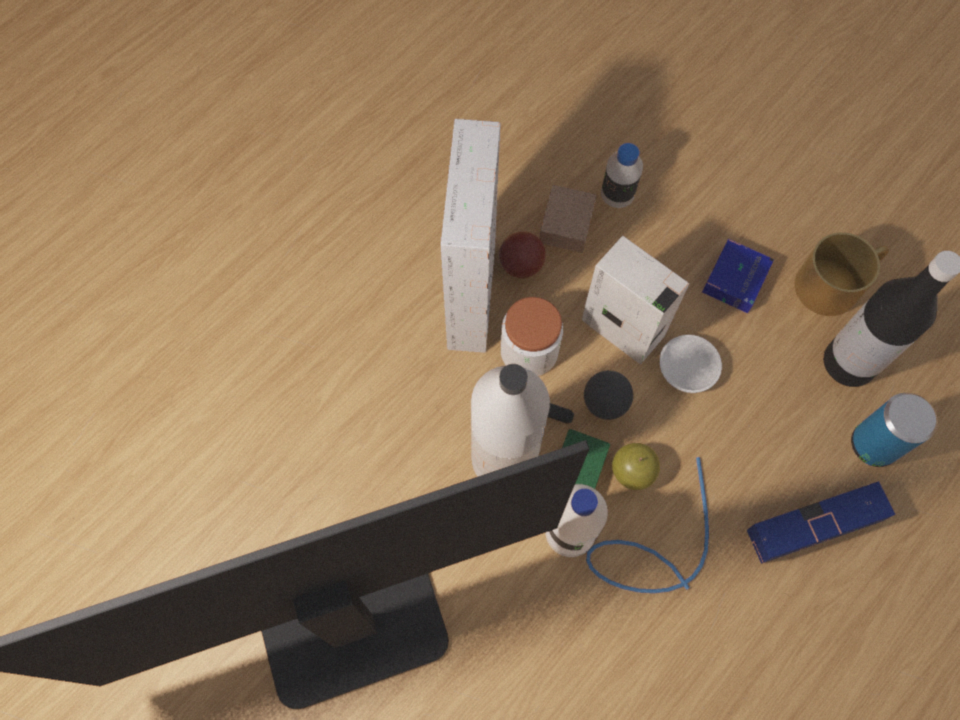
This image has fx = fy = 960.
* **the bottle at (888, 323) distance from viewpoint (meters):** 1.165
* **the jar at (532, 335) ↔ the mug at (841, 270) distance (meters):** 0.492
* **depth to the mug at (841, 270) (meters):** 1.399
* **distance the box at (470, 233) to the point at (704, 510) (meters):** 0.497
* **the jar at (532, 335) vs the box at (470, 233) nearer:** box
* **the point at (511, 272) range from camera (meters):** 1.359
